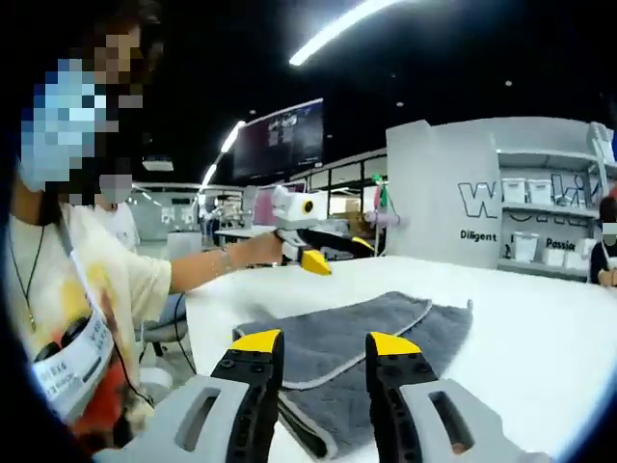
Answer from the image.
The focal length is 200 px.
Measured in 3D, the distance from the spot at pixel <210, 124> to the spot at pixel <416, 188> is 354.9 cm.
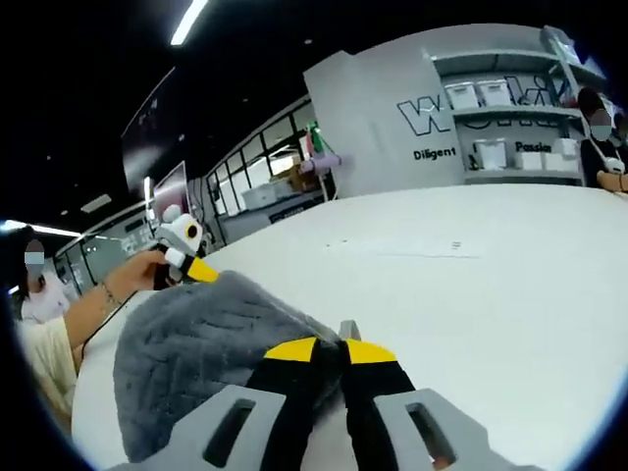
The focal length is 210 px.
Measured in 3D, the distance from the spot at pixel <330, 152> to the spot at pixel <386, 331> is 249.3 cm.
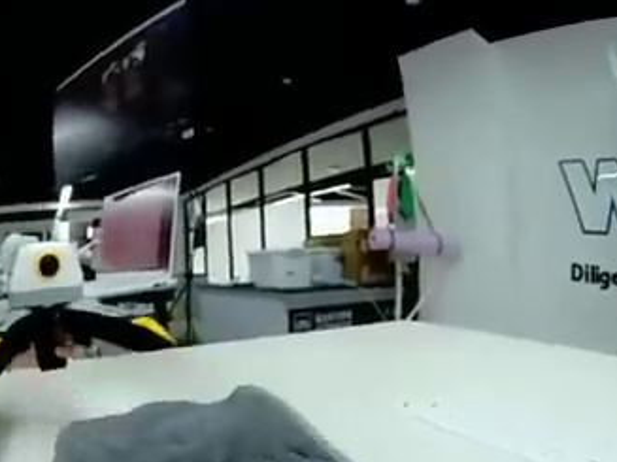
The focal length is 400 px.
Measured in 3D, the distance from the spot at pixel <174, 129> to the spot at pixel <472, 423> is 72.5 cm.
